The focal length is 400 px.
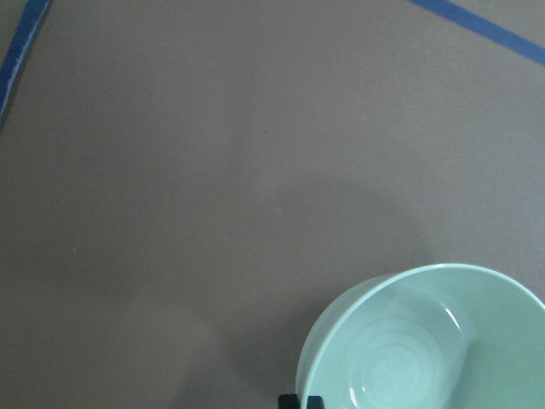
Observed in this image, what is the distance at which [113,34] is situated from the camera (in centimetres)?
19.1

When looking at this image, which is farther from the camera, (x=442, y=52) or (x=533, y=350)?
(x=442, y=52)

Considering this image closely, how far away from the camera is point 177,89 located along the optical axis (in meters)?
0.197

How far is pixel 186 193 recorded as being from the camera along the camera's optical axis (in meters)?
0.198

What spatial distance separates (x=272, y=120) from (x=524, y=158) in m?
0.152

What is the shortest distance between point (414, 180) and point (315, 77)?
0.078m

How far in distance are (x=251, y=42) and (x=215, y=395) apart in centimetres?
18.1

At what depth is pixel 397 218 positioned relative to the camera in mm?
219

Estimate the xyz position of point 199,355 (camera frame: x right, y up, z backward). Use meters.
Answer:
(-0.037, -0.075, -0.199)

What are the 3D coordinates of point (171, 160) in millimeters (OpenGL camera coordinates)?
(-50, 23, -196)

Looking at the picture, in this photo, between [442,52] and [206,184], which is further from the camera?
[442,52]

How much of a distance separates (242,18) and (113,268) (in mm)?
141

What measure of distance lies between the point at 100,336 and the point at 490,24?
271 mm

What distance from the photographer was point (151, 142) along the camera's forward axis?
0.195 m

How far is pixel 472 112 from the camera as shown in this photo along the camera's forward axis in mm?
227

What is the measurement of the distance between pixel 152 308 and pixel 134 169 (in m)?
0.069

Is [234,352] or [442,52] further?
[442,52]

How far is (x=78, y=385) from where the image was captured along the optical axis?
188 mm

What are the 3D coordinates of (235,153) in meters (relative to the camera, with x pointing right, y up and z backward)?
(-0.019, 0.027, -0.202)

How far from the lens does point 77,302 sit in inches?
7.44

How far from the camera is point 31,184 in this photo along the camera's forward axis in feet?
0.607
